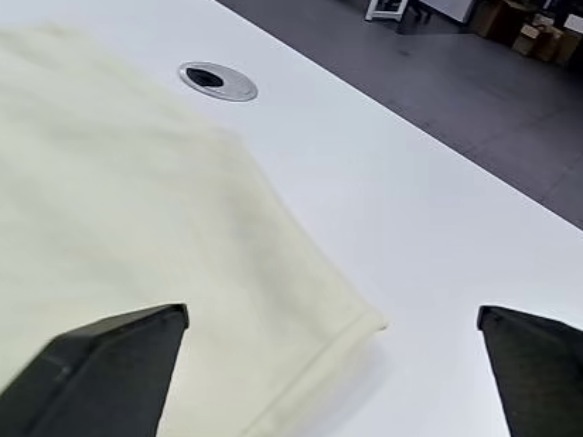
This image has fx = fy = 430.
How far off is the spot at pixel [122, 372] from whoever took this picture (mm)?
around 74 mm
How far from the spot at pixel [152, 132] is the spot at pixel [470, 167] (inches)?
around 10.0 in
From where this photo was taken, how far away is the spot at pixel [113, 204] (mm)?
around 227 mm
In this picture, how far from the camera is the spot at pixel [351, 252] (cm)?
around 24.3 cm
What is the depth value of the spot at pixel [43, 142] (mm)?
around 253 mm
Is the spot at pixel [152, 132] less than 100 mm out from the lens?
no
